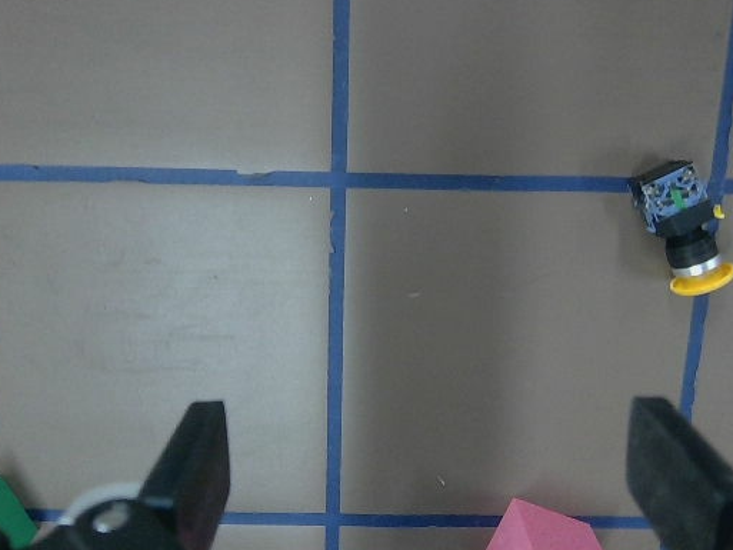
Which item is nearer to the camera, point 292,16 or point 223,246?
point 292,16

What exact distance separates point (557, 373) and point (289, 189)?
21.6cm

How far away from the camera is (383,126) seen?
40.9 centimetres

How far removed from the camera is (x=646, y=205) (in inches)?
15.56

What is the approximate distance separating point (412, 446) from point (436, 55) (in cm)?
25.9

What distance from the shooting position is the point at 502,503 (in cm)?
47.3

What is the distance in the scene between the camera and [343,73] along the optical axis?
0.40 m

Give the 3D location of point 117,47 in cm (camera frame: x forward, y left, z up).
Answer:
(39.9, 14.9, 13.6)

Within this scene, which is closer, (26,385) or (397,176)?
(397,176)

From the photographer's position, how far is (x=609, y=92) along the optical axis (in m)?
0.40

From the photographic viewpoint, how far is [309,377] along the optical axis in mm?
450

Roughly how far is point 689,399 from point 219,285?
0.33 metres

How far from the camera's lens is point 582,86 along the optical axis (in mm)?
402

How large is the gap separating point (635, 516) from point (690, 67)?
0.31 meters

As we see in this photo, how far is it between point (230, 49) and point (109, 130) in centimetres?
9.1

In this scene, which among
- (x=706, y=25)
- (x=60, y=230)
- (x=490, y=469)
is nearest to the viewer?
(x=706, y=25)

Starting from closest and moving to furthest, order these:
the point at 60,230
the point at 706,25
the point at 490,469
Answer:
1. the point at 706,25
2. the point at 60,230
3. the point at 490,469

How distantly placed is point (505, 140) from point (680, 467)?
0.32 m

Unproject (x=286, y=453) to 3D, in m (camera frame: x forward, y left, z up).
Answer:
(0.464, 0.055, -0.122)

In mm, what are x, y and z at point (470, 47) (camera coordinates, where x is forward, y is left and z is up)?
(397, -63, 137)

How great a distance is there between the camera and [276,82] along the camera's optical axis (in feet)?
1.32

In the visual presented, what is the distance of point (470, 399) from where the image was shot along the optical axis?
0.45 metres
